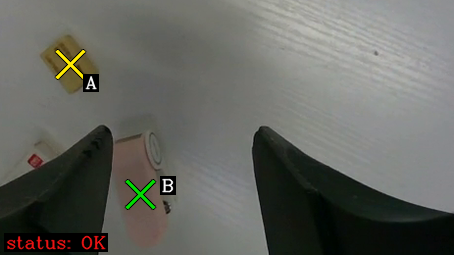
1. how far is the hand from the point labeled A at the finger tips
0.122 meters
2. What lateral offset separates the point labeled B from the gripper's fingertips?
left by 0.025 meters
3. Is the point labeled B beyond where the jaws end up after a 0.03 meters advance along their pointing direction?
no
